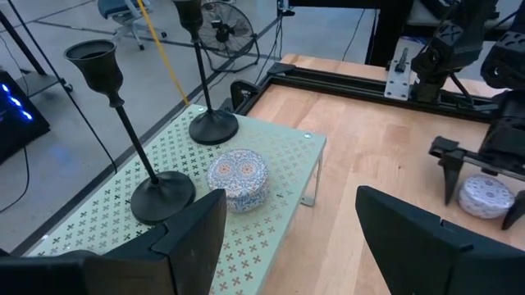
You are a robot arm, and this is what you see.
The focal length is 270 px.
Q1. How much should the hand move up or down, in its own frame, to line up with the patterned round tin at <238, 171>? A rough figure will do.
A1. Move the gripper 0.06 m down.

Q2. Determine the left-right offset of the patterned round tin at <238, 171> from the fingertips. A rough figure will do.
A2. Should be 0.04 m to the left.

